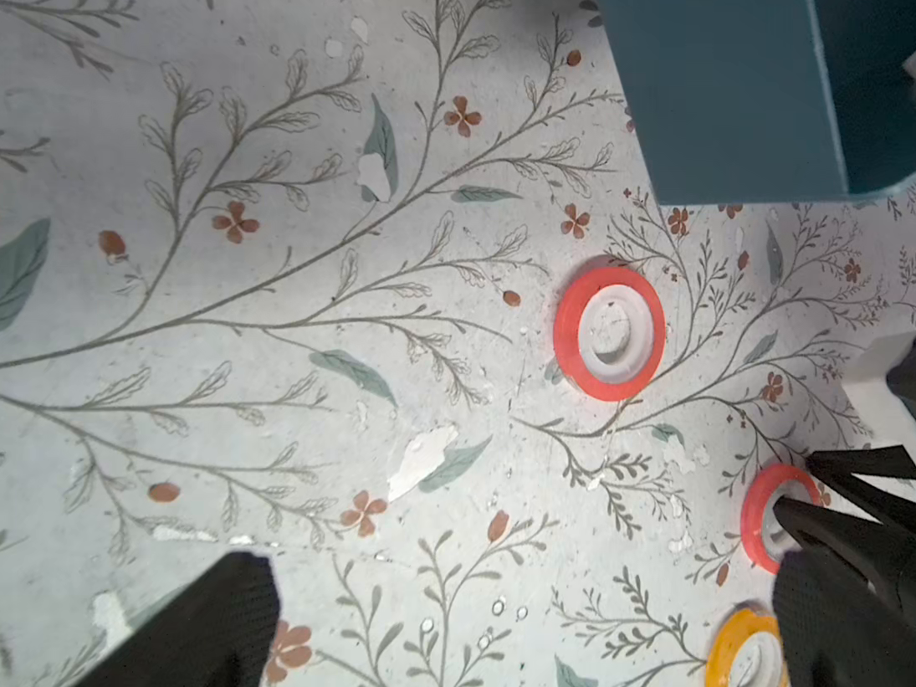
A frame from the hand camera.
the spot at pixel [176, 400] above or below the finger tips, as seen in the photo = Above.
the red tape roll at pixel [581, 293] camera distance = 0.239 metres.
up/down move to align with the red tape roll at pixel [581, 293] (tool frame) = 0.031 metres down.
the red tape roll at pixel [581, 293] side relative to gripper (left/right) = Right.
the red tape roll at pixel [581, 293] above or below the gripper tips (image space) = Above.
